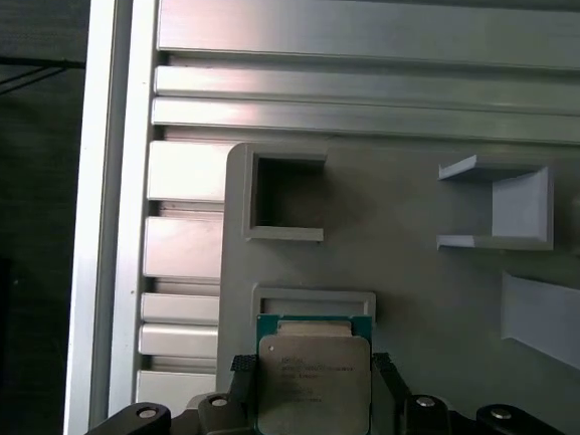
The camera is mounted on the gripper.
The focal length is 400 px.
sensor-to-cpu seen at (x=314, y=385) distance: 15.0 centimetres.
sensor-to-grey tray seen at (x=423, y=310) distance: 19.9 centimetres.
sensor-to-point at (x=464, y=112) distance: 20.9 centimetres.
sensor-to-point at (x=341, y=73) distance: 21.0 centimetres.
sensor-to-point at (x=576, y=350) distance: 15.0 centimetres.
